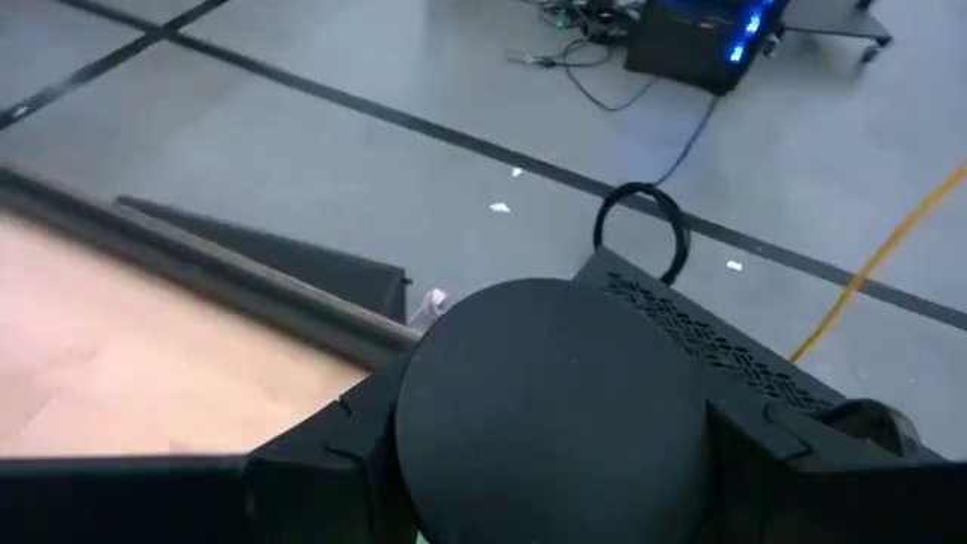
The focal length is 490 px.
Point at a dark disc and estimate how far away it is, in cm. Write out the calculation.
Position in the image: (552, 448)
Edge pixels: (398, 411), (704, 411)
Apparent size = 704 − 398 = 306 px
Physical size ≈ 4.6 cm
Depth = focal length × physical size / apparent size = 490 × 4.6 / 306 = 7.4 cm
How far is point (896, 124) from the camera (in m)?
2.01
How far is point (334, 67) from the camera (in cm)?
181.9
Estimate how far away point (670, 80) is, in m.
2.02
